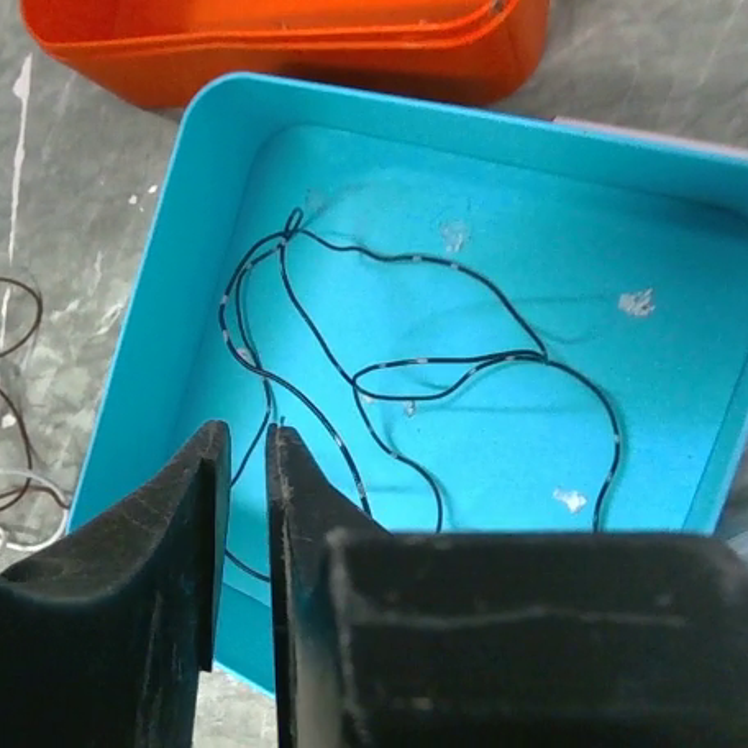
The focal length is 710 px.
[request] From the wrist camera view, how far is the blue tray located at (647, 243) from the fingertips (inches)? Round it. Tell me briefly.
[reply] 6 in in a straight line.
[request] Is the orange bin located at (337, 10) left or right of the robot hand? Tell me briefly.
[reply] Hmm, right.
[request] If I'm looking through this camera, how far away is the orange bin (inches)? Round it. Tell me briefly.
[reply] Approximately 11 in.
